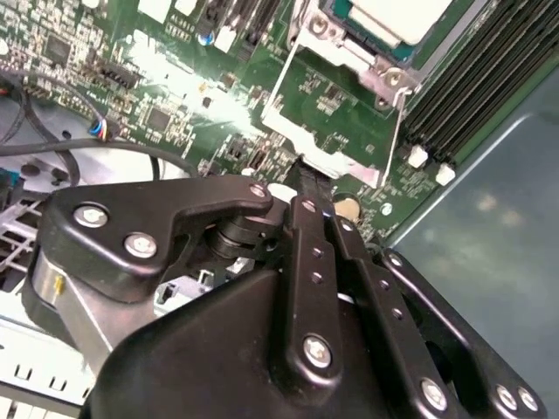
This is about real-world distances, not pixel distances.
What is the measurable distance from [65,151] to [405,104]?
0.191 metres

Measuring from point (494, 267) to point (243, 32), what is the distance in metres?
0.187

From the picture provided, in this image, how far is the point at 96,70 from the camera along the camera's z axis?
0.595 ft

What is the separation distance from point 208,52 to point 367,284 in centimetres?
14.2

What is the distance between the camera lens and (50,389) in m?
0.196

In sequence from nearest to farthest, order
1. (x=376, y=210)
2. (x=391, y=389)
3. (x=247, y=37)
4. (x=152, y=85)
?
(x=391, y=389) < (x=247, y=37) < (x=152, y=85) < (x=376, y=210)

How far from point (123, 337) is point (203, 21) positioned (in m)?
0.138

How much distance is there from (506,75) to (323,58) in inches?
3.69

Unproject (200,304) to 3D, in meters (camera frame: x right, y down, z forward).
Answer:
(-0.015, 0.019, 0.069)

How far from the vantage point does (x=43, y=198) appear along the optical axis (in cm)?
21.3

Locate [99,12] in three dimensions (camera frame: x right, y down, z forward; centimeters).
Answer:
(-8.7, -9.5, 16.7)

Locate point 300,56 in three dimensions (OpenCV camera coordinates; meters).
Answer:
(0.011, -0.077, 0.175)

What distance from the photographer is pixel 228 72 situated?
0.180 metres

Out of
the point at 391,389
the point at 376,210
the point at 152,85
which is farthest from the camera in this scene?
the point at 376,210

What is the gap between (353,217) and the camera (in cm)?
22.0

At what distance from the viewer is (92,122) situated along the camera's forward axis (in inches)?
7.92

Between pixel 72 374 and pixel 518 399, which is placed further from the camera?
pixel 72 374

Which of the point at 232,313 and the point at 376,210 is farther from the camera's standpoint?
the point at 376,210

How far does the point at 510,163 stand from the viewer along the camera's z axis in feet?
0.573

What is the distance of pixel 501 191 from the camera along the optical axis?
6.80 inches

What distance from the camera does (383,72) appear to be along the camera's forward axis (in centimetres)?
17.3

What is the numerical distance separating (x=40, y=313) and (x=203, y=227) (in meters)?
0.043
